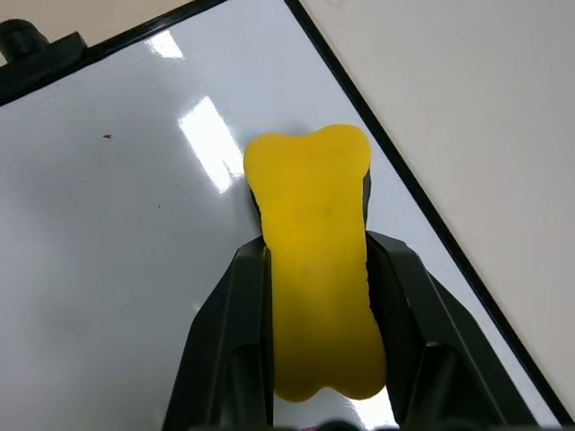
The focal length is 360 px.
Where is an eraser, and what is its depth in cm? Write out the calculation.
Location: (316, 259)
Opposite edges: (306, 134), (323, 388)
Size in the image = sqrt((323 - 306)^2 + (388 - 134)^2) = 255 px
Actual size: about 6.4 cm
Depth = focal length * actual size / size in the image = 360 * 6.4 / 255 = 9.0 cm
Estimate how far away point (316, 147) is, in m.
0.096
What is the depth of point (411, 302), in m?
0.067
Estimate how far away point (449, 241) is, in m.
0.114
